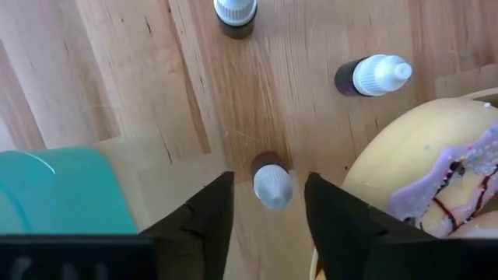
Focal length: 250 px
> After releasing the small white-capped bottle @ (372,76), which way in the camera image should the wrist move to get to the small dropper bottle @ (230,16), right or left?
Left.
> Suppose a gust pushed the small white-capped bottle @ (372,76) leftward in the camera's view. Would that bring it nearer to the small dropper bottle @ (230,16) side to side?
Yes.
